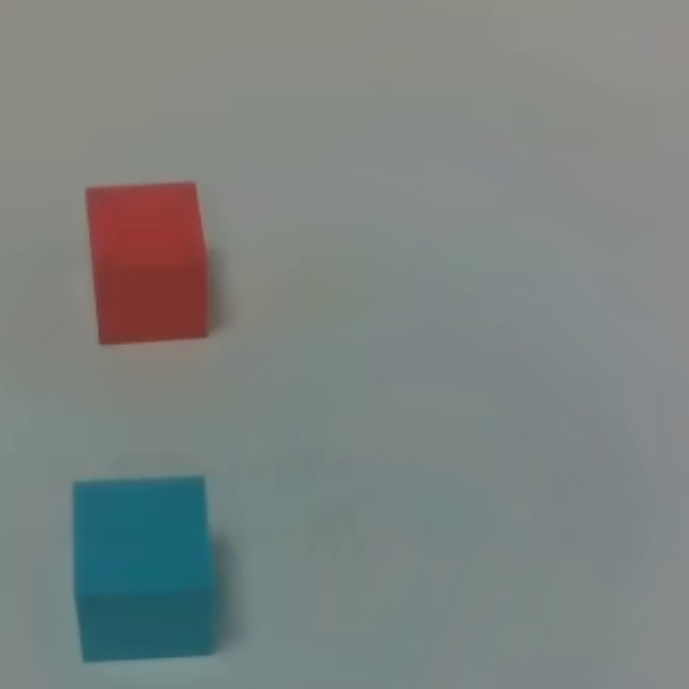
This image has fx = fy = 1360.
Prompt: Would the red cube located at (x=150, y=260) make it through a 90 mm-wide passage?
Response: yes

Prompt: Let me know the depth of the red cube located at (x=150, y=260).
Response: about 483 mm

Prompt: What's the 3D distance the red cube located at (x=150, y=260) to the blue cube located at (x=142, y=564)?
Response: about 135 mm

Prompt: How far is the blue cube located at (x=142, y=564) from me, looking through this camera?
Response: about 398 mm

